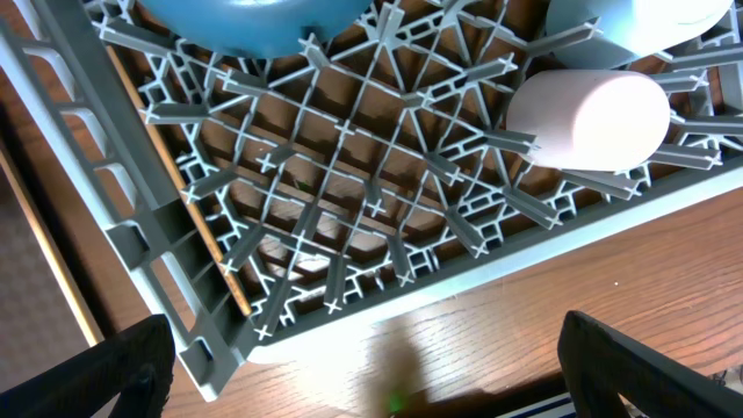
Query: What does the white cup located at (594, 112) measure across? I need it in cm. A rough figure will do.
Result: A grasp on the white cup located at (594, 112) requires a jaw opening of about 6 cm.
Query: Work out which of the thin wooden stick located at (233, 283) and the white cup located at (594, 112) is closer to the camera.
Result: Looking at the thin wooden stick located at (233, 283) and the white cup located at (594, 112), the camera sits closer to the white cup.
